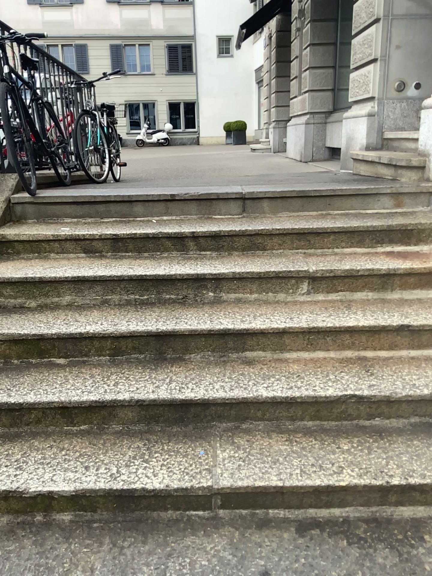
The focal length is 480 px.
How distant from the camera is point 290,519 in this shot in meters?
1.79

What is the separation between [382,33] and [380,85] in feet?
1.44

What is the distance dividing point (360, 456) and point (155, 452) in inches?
31.9

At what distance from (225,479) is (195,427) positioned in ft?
1.00

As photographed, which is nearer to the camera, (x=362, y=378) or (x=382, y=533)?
(x=382, y=533)

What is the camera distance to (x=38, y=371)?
2.26 meters

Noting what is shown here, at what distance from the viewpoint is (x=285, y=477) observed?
178cm

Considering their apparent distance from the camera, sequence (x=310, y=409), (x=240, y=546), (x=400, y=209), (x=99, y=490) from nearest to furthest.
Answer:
(x=240, y=546) → (x=99, y=490) → (x=310, y=409) → (x=400, y=209)

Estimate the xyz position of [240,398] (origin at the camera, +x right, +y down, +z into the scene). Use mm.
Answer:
(112, 508, 2082)

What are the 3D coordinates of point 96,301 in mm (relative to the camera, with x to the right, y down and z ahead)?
(-633, 106, 2557)

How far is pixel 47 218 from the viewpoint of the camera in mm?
3141

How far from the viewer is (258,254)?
282 centimetres

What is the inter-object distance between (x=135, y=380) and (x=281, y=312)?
0.79 m

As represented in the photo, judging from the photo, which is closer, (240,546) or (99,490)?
(240,546)

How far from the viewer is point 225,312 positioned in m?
2.43

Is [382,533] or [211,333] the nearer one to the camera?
[382,533]

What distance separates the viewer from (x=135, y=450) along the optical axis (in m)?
1.94

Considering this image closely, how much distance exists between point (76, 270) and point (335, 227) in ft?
5.09

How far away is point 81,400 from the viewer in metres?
2.10

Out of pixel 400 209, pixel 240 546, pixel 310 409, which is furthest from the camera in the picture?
pixel 400 209

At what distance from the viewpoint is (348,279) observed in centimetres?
267

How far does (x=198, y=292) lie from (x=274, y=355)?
59 centimetres

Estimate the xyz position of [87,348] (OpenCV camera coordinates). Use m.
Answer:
(-0.64, 0.34, 2.39)
